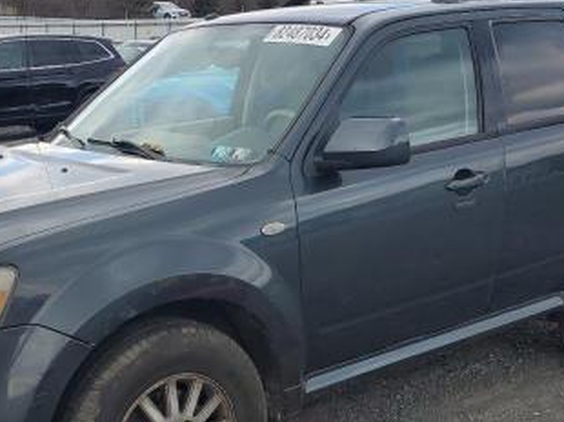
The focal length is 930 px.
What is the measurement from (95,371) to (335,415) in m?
1.77

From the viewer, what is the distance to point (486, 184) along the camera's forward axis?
4.07 meters

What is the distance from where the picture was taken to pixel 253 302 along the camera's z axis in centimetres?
328

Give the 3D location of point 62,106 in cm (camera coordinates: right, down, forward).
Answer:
(-372, -177, 1573)

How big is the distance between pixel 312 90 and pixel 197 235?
85 centimetres

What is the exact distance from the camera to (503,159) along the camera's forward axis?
4162 mm

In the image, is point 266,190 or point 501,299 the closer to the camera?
point 266,190

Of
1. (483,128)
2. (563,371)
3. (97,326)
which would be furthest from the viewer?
(563,371)

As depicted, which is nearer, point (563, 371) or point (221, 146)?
point (221, 146)

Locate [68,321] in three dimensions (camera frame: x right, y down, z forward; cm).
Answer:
(-66, 34, 282)

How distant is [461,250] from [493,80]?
812 mm

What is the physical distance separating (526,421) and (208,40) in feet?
7.64

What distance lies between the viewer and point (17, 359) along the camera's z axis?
9.03 ft

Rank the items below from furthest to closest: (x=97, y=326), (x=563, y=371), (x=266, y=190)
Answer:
(x=563, y=371), (x=266, y=190), (x=97, y=326)

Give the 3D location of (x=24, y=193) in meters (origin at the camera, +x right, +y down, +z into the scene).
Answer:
(-0.91, -0.06, 3.26)

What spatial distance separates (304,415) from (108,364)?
5.50 ft

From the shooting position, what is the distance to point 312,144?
11.7 feet

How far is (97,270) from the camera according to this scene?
9.59 ft

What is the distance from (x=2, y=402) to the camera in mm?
2738

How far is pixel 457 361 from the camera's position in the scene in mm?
5116

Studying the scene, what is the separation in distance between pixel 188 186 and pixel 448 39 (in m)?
1.51

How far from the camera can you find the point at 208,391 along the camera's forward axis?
3.22 meters

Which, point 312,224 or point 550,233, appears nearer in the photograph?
point 312,224
